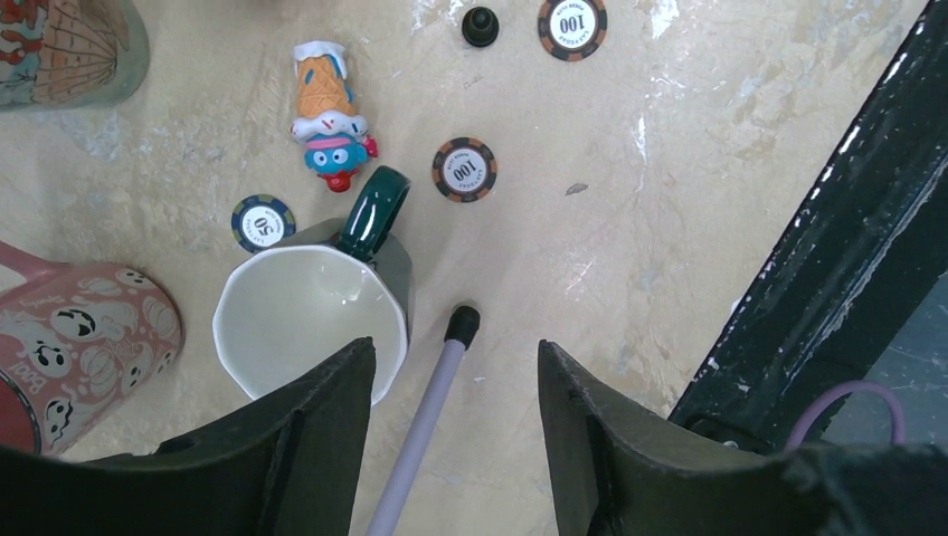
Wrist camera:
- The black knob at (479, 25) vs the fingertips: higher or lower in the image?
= higher
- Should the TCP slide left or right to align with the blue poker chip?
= left
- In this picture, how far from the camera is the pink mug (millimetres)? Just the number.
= 250
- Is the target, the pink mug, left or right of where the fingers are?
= left
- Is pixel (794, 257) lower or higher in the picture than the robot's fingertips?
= higher
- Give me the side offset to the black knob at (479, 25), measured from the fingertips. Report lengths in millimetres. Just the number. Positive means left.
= -7
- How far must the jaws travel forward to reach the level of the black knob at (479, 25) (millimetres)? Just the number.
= 208
